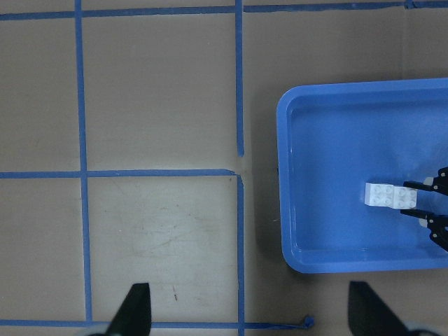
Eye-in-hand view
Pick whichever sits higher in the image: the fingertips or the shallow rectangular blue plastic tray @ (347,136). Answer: In the image, the shallow rectangular blue plastic tray @ (347,136) appears higher than the fingertips.
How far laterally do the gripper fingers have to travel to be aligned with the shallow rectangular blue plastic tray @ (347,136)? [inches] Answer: 6.5 in right.
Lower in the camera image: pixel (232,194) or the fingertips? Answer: The fingertips are lower in the camera image.
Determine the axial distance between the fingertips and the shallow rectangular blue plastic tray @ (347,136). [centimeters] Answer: That'd be 33.2 cm.
